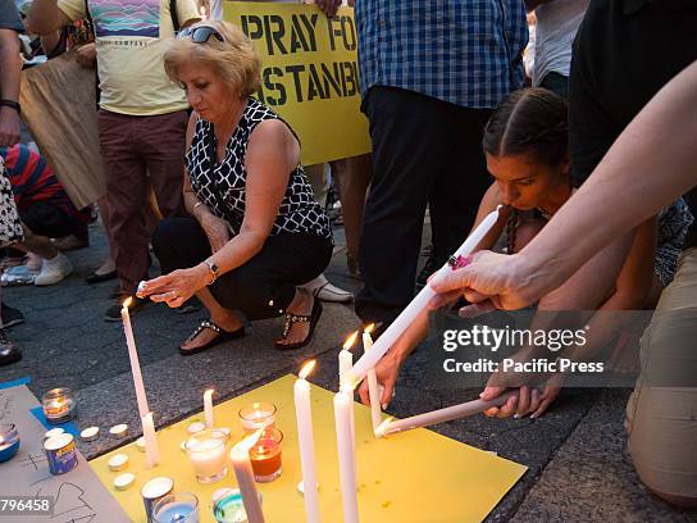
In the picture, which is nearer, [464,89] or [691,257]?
[691,257]

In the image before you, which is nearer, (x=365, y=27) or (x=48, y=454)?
(x=48, y=454)

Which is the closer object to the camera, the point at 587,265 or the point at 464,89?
the point at 587,265

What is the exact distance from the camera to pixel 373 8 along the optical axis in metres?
2.13

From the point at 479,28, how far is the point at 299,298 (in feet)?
4.11

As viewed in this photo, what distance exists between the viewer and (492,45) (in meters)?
2.10

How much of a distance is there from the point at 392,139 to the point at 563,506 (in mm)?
1341

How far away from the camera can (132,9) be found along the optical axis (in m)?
2.81

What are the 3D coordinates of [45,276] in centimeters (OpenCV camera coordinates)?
(-199, 10, 387)

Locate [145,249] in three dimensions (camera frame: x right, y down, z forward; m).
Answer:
(-1.06, -0.06, 3.06)

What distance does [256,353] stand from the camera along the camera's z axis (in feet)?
7.65

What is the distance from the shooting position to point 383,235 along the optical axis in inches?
85.8

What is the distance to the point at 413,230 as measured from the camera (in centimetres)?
218

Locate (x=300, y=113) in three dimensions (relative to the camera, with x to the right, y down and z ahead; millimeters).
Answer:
(-239, -738, 2910)

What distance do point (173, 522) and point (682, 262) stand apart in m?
1.34

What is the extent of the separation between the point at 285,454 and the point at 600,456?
2.70 ft

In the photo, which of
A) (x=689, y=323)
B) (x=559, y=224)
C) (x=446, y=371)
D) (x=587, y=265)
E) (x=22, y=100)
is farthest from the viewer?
(x=22, y=100)

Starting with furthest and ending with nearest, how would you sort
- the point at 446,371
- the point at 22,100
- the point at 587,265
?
the point at 22,100 → the point at 446,371 → the point at 587,265

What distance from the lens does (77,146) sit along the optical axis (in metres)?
3.09

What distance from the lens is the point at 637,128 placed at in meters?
0.79

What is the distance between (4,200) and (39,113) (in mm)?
660

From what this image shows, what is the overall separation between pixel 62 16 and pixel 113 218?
40.6 inches

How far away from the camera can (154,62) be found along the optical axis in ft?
9.37
